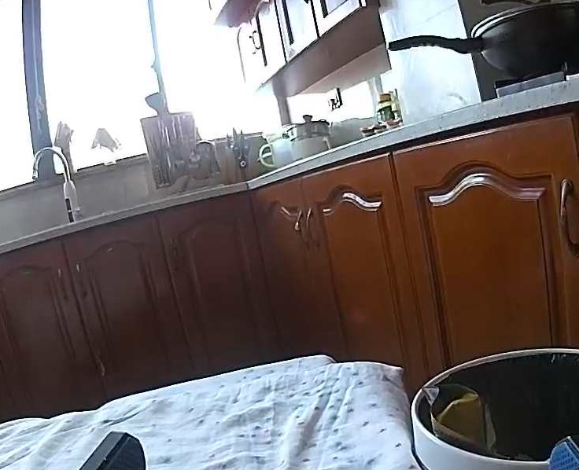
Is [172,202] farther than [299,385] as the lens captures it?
Yes

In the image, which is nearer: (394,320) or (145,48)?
(394,320)

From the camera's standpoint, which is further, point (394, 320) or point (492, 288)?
point (394, 320)

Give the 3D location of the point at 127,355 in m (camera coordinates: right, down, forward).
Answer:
(-0.585, 0.412, 1.618)

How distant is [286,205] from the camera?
152.3 centimetres

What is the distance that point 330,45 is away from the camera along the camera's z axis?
175.2 cm

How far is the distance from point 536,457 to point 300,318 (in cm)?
125.8

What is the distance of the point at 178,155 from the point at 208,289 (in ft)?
2.204

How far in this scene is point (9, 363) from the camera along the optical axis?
4.755 feet

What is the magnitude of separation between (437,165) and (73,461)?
74.6 cm

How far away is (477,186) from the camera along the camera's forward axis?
770 mm

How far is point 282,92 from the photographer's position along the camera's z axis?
2.472 meters

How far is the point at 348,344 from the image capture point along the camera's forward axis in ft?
4.425

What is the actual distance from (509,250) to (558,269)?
0.101 meters

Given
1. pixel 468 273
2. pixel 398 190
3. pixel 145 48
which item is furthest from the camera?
pixel 145 48

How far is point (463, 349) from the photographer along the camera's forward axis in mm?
886

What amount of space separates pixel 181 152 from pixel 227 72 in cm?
64.7

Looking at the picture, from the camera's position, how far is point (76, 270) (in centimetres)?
156.8

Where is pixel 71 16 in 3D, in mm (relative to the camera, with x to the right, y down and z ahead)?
(-1168, -1181, 2203)

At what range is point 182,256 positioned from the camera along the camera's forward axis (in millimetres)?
1712

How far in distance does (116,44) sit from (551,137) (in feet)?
7.465

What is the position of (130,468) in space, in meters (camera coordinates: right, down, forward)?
(-0.036, 0.050, 0.094)

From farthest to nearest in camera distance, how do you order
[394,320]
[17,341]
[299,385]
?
[17,341] → [394,320] → [299,385]
